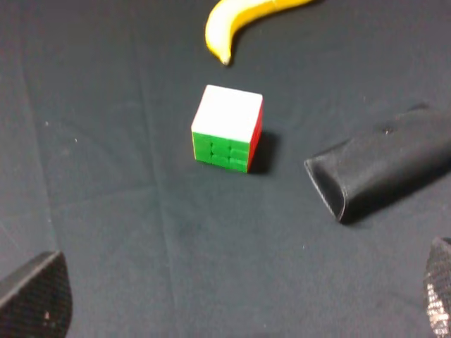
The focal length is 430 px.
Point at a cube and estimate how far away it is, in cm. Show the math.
Pixel: (227, 128)
Edge pixels: (218, 165), (234, 89)
Size in pixels = √((234 − 218)² + (165 − 89)²) = 78 px
Actual size ≈ 7.6 cm
Distance = focal length × actual size / size in pixels = 430 × 7.6 / 78 = 41.9 cm
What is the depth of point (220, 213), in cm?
40.6
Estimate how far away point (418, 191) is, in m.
0.416
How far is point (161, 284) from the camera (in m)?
0.371
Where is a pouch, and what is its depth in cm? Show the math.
Pixel: (384, 162)
Edge pixels: (372, 129), (405, 194)
Size in pixels = √((405 − 372)² + (194 − 129)²) = 73 px
Actual size ≈ 7.0 cm
Distance = focal length × actual size / size in pixels = 430 × 7.0 / 73 = 41.2 cm
